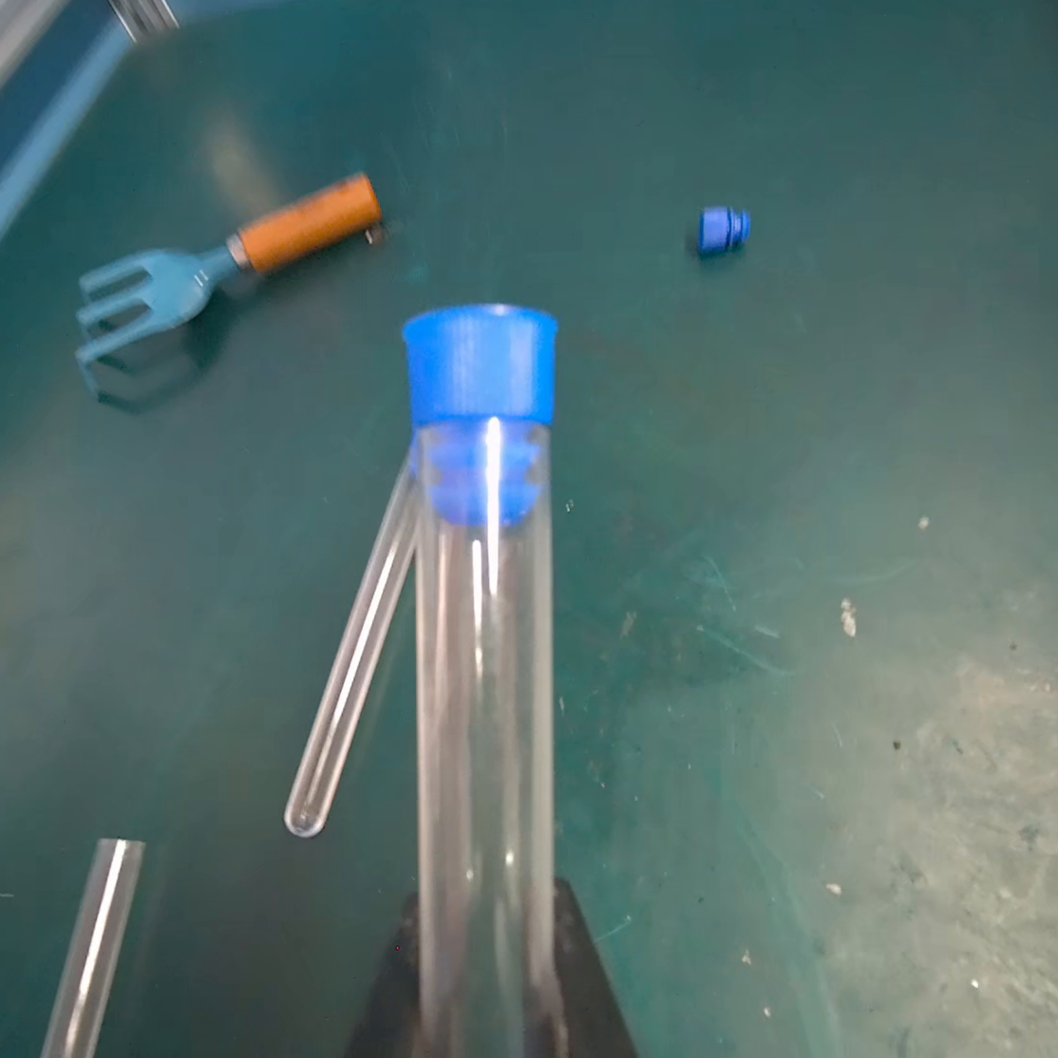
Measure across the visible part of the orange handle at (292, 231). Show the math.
Real size ≈ 7.7 cm
Endpoints: (245, 253), (374, 195)
Size in pixels = sqrt((374 - 245)^2 + (253 - 195)^2) = 141 px
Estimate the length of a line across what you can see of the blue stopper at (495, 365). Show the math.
Real size ≈ 1.7 cm
Endpoints: (408, 368), (554, 364)
Size in pixels = sqrt((554 - 408)^2 + (368 - 364)^2) = 146 px
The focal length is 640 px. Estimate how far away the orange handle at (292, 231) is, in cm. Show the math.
Distance from the camera = focal length * real size / size in pixels = 640 * 7.7 / 141 = 35.0 cm
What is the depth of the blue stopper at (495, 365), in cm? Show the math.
Distance from the camera = focal length * real size / size in pixels = 640 * 1.7 / 146 = 7.5 cm
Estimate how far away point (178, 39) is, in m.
0.544
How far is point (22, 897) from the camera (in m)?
0.241
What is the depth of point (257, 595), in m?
0.273
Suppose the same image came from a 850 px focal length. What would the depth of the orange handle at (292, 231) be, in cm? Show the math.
Distance from the camera = focal length * real size / size in pixels = 850 * 7.7 / 141 = 46.4 cm
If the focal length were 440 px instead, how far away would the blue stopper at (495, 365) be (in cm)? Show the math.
Distance from the camera = focal length * real size / size in pixels = 440 * 1.7 / 146 = 5.1 cm
